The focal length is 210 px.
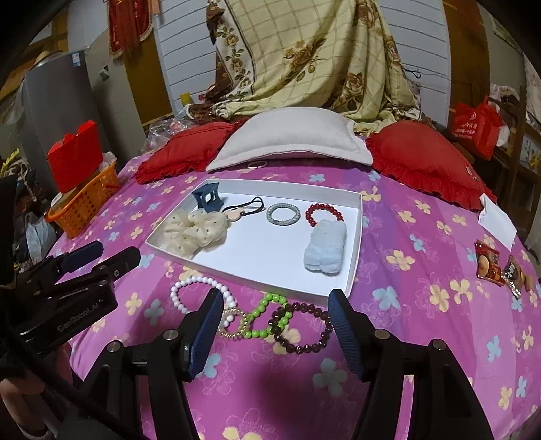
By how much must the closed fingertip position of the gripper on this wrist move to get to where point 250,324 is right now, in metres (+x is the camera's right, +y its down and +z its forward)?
(-0.027, 0.062, 0.102)

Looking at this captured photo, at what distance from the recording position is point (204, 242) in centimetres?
31.4

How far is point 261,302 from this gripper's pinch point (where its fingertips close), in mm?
127

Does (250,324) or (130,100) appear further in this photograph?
(130,100)

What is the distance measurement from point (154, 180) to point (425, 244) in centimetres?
74.1

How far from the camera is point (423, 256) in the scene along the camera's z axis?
0.843ft

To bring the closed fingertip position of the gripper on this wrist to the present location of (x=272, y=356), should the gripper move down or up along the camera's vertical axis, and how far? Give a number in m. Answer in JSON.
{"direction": "down", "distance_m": 0.090}

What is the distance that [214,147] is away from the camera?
0.560 metres

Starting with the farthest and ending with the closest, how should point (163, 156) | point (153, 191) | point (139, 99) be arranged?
point (139, 99) → point (163, 156) → point (153, 191)

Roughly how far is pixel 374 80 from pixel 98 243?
1113 millimetres

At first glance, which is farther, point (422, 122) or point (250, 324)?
point (422, 122)

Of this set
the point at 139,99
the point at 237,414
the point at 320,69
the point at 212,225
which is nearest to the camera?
the point at 237,414

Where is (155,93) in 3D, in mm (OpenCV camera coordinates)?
(-804, -1008, 1002)

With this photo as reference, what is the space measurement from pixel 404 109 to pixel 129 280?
1264mm

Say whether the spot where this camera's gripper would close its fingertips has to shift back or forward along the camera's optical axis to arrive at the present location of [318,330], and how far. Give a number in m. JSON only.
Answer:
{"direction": "forward", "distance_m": 0.089}

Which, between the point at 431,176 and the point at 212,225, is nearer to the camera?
the point at 212,225

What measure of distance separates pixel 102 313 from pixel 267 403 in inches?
6.84

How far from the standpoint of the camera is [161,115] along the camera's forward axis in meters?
1.126

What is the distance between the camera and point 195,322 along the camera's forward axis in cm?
8.4

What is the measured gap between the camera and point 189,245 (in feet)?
1.023

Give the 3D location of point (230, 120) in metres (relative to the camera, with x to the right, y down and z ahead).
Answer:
(-0.197, -0.556, 0.841)

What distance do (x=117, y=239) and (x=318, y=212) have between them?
1.494 ft

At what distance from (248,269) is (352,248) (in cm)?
15.5

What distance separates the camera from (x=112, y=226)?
0.447m

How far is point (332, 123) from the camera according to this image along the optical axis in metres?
0.470

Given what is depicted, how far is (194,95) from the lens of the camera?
1019mm

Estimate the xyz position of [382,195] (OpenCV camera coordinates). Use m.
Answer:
(0.220, -0.090, 0.369)
